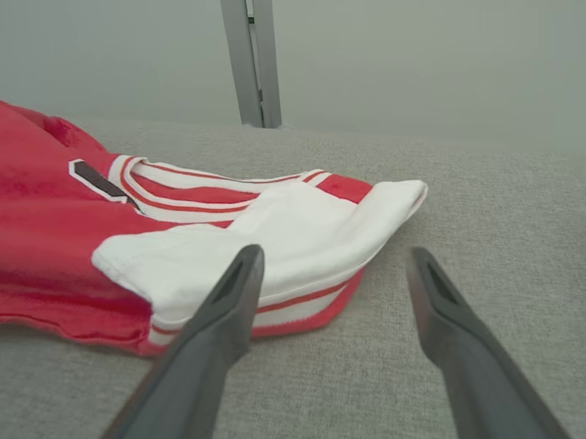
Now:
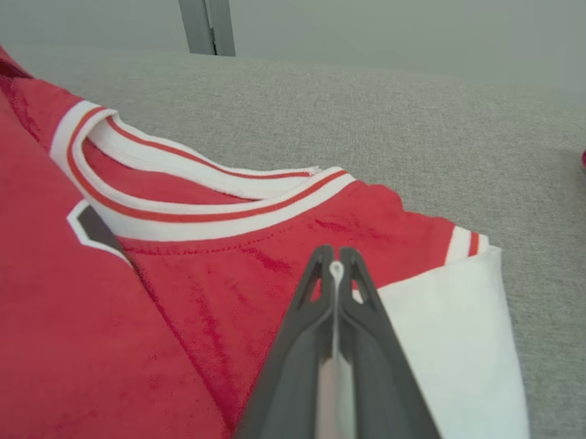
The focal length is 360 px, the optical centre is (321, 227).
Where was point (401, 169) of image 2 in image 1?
[447, 238]
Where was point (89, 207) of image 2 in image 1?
moved
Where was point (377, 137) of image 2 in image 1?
[422, 207]
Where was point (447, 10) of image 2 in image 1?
[478, 76]
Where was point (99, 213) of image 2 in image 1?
moved
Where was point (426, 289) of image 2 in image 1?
hidden
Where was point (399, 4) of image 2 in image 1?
[431, 72]
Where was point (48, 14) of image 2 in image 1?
[119, 89]
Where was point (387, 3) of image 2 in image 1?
[420, 72]
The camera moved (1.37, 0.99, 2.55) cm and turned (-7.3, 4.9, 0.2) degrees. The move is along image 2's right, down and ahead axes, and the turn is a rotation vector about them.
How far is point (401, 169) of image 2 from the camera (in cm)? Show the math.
Same point in image 1: (447, 238)
Lens distortion: small
With the camera's turn undone = (447, 238) rotated by (7.3, -4.9, -0.2) degrees = (414, 192)
Parallax in y = 192 - 169 = 23 px
Pixels from centre = 192 - 227 = -35 px
Depth = (focal length * move down - pixels from centre * move ahead) / parallax = (360 * 0.99 - (-35) * 2.55) / 23 = (356.4 - (-89.25)) / 23 = 445.65 / 23 = 19.4 cm
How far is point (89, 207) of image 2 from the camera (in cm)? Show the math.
Same point in image 1: it moved, so can't triangulate
Depth by eye: about 13.7 cm
